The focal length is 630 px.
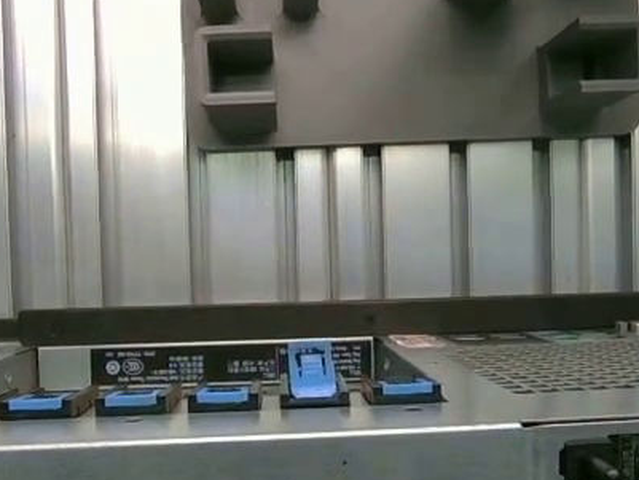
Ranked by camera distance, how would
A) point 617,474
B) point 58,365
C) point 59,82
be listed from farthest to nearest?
1. point 59,82
2. point 58,365
3. point 617,474

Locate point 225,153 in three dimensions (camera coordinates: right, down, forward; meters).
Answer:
(-0.043, -0.039, 0.287)

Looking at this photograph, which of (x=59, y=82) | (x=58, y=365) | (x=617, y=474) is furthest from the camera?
(x=59, y=82)

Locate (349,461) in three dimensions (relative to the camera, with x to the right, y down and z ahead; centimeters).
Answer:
(0.6, 4.2, 11.5)

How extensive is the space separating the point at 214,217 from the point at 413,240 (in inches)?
3.59

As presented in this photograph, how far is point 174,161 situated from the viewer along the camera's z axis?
0.932 ft

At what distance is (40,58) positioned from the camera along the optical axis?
0.929 ft

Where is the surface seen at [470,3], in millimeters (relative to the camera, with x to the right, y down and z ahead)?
(69, -107, 292)

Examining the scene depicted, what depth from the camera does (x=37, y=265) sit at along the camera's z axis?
27.7cm

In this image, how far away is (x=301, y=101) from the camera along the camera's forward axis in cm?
28.6

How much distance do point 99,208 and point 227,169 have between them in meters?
0.059

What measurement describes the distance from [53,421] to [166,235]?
0.157 m

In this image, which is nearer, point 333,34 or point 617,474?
point 617,474

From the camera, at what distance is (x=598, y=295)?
278 mm

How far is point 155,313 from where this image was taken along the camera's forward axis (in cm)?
26.7

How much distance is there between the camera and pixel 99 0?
0.286 m

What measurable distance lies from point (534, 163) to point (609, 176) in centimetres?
3.7

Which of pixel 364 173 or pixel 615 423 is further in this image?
pixel 364 173

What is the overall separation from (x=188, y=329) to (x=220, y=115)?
90mm

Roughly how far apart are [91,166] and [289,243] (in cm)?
9.4

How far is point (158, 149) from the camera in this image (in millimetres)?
284

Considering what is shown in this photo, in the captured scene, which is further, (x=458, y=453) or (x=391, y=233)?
(x=391, y=233)

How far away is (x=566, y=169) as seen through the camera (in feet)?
0.971
